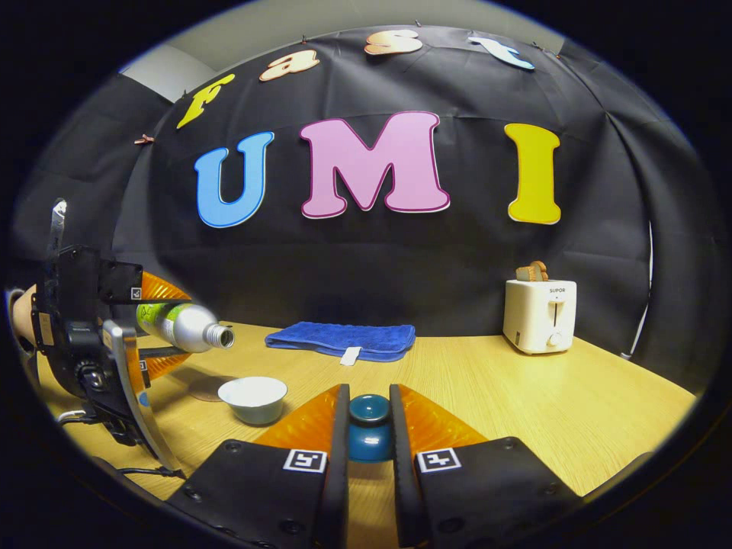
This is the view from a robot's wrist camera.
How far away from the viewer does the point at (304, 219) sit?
About 62.3 centimetres.
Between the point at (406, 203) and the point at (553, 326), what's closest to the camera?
The point at (553, 326).
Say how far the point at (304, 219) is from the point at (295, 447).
About 61.9 centimetres.
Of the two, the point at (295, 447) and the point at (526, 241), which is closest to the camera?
The point at (295, 447).
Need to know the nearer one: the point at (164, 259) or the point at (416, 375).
The point at (416, 375).
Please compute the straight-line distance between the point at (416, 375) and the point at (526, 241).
About 41.7 centimetres.
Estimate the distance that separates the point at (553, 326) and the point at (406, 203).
About 42.9 centimetres.
